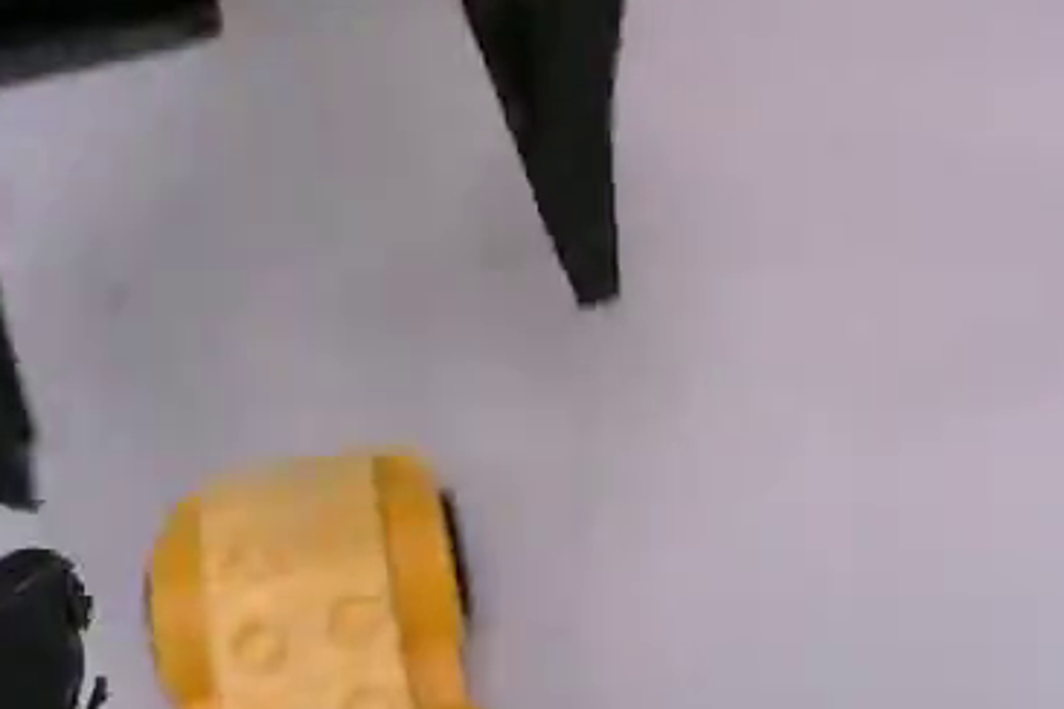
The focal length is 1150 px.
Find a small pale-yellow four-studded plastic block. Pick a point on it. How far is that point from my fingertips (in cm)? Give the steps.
Where the fingertips would meet: pixel (631, 608), depth: about 9.5 cm
Small pale-yellow four-studded plastic block: pixel (306, 591), depth: about 20.3 cm
Forward = object depth - fingertip depth = 20.3 - 9.5 = 10.8 cm
Right of the fingertips: about -5.7 cm
Down from the fingertips: about 3.7 cm
Straight-line distance = sqrt(forward^2 + right^2 + down^2) = sqrt(10.8^2 + (-5.7)^2 + 3.7^2) = 12.8 cm
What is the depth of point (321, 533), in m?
0.210
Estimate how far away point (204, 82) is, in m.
0.320
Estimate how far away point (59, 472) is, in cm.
25.2
